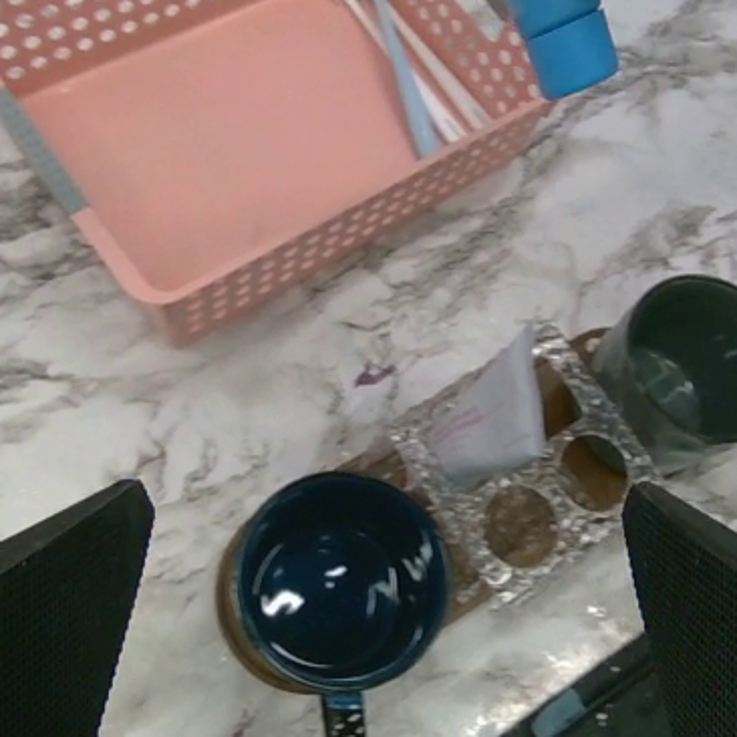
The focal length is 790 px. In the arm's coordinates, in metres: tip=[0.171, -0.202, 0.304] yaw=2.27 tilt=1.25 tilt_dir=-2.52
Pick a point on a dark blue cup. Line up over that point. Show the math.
Dark blue cup: at (341, 576)
Going straight down, the gripper lands at: (288, 624)
Gap right in the image ≈ 0.026 m
Gap up in the image ≈ 0.024 m
Image right, in the arm's axes = (cos(yaw), sin(yaw)) = (cos(2.27), sin(2.27)) = (-0.644, 0.765)
Image up, in the arm's axes = (-sin(yaw), cos(yaw)) = (-0.765, -0.644)
Move = gap right * image right + gap up * image up = 0.026 * (-0.644, 0.765) + 0.024 * (-0.765, -0.644) = (-0.035, 0.004) m
New position = tip + move = (0.171, -0.202) + (-0.035, 0.004) = (0.136, -0.198) m
Distance to move = sqrt((-0.035)^2 + 0.004^2) = 0.035 m
Lined up already (within 0.02 m)? 0.035 >= 0.02, so no
